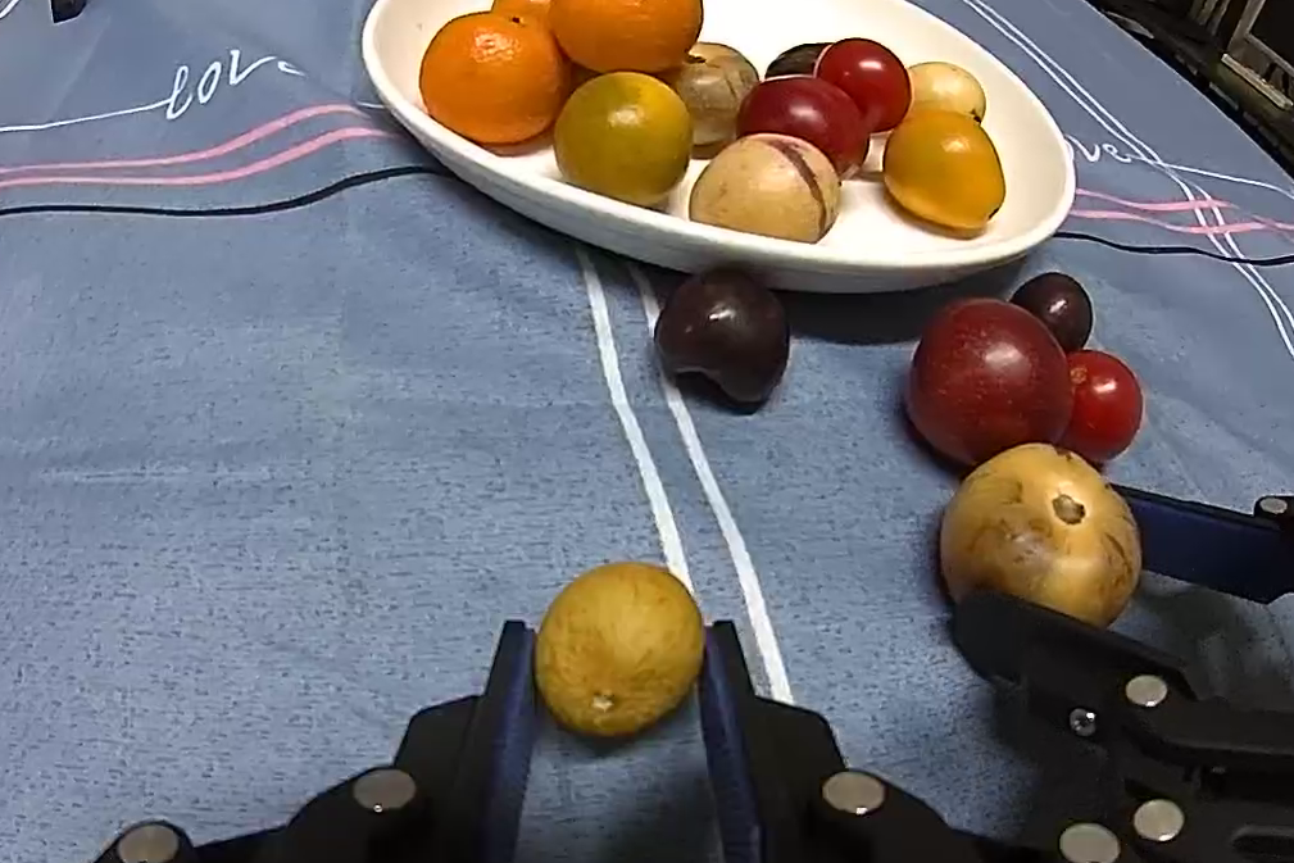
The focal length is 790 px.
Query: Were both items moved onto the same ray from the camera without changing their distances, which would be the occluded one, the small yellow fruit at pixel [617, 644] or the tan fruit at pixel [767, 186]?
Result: the tan fruit
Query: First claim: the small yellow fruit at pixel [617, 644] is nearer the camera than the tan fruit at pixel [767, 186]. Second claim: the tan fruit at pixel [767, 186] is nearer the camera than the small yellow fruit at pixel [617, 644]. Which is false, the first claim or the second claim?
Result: the second claim
